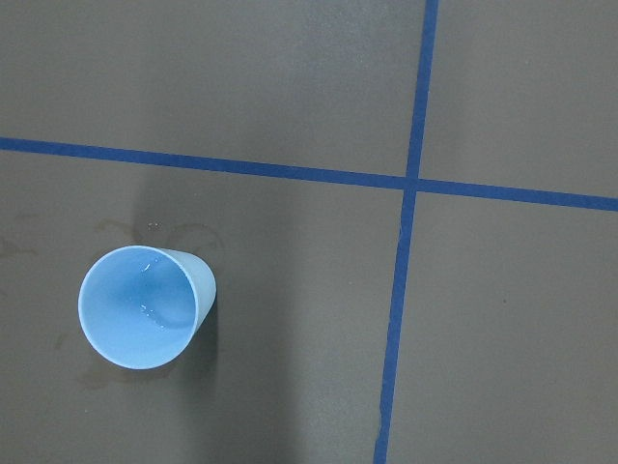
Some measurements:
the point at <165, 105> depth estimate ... 35.5 centimetres.
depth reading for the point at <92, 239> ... 36.2 centimetres.
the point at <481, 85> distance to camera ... 34.6 centimetres.
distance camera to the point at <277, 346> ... 35.8 centimetres.
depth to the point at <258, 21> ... 35.0 centimetres.
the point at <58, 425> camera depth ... 36.7 centimetres.
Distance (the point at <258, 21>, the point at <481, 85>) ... 18.1 centimetres.
